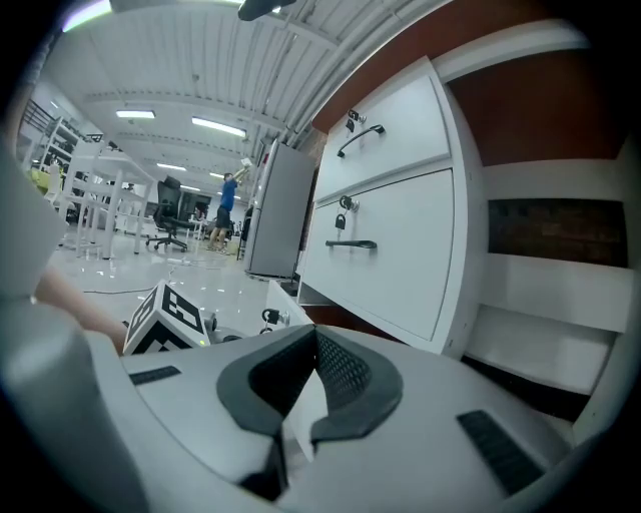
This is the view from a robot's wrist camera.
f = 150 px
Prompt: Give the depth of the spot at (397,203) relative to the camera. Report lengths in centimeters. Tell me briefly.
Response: The range from the camera to the spot at (397,203) is 17.3 cm.

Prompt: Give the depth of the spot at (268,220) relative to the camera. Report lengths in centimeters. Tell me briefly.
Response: The range from the camera to the spot at (268,220) is 152.2 cm.

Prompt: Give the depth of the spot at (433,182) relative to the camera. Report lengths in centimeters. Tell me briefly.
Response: The range from the camera to the spot at (433,182) is 13.3 cm.

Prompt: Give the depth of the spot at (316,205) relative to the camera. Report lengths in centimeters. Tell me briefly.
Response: The range from the camera to the spot at (316,205) is 37.2 cm.

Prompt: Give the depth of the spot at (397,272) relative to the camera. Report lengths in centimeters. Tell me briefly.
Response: The range from the camera to the spot at (397,272) is 16.1 cm.

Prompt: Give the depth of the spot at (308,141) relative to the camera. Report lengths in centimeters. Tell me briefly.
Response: The range from the camera to the spot at (308,141) is 239.2 cm.

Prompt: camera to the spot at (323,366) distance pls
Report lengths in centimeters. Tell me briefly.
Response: From the lens, the spot at (323,366) is about 8.8 cm away.

